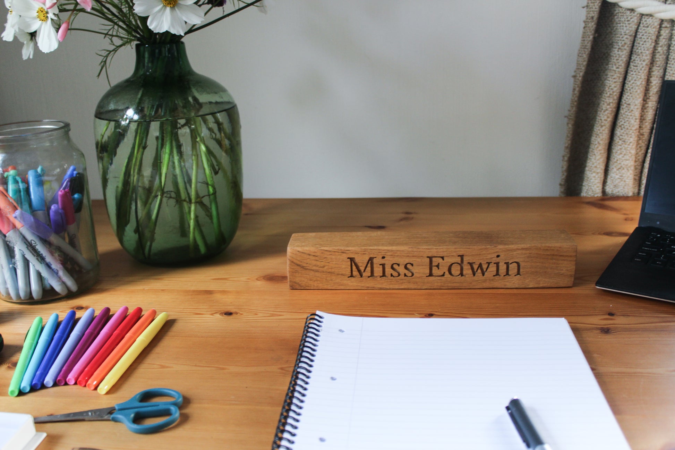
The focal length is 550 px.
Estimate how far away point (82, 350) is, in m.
0.554
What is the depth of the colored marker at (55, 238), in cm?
62.7
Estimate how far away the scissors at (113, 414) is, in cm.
45.8
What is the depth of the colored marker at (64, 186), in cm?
65.1
